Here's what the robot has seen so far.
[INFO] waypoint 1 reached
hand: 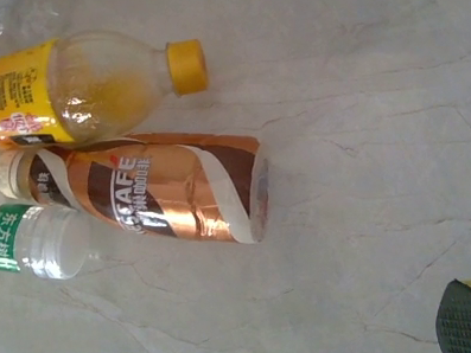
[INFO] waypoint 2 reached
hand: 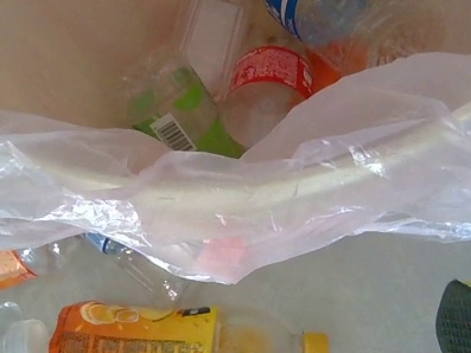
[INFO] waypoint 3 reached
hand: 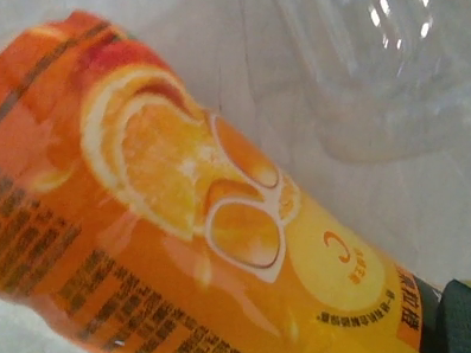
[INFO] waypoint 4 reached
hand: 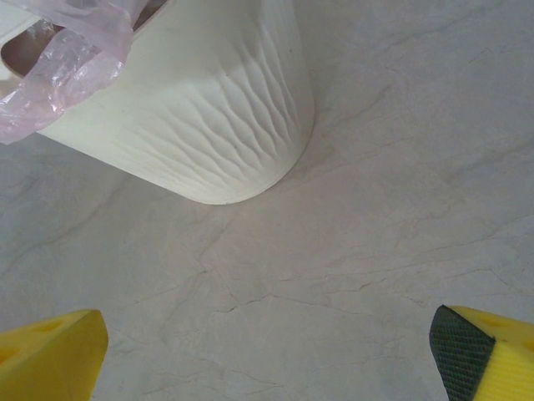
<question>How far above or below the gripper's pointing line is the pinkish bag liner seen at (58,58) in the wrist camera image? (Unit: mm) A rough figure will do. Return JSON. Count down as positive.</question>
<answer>{"down_mm": -66}</answer>
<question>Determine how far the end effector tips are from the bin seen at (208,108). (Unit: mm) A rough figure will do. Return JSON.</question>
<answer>{"value_mm": 155}</answer>
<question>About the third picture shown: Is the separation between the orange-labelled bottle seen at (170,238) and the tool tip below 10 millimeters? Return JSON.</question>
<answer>{"value": false}</answer>
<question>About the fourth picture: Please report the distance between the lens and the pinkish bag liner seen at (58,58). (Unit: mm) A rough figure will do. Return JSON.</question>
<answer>{"value_mm": 139}</answer>
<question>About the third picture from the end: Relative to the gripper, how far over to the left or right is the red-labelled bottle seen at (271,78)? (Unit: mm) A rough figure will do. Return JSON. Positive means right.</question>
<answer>{"right_mm": 44}</answer>
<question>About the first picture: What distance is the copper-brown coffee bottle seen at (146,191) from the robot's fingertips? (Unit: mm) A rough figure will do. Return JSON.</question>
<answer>{"value_mm": 146}</answer>
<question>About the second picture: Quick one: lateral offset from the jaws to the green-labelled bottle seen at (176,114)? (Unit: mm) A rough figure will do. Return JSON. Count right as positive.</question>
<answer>{"right_mm": -19}</answer>
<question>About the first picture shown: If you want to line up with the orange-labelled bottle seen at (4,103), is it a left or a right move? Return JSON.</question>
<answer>{"value": "left"}</answer>
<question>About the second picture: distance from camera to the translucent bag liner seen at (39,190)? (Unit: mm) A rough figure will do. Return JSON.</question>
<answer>{"value_mm": 119}</answer>
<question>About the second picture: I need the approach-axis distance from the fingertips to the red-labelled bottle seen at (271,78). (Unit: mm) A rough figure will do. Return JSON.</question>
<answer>{"value_mm": 222}</answer>
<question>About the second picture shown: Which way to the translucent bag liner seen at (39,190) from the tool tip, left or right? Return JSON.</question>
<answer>{"value": "left"}</answer>
